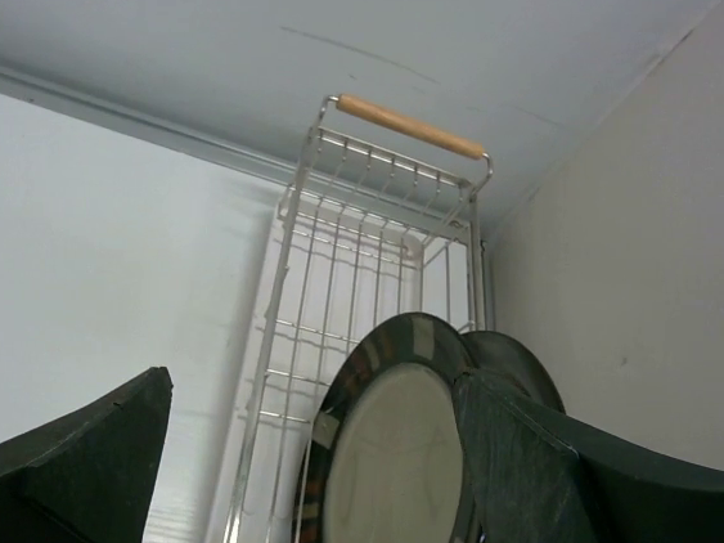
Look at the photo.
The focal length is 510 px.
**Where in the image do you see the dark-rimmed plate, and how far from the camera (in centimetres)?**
(396, 507), 31.3 centimeters

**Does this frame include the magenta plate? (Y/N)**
N

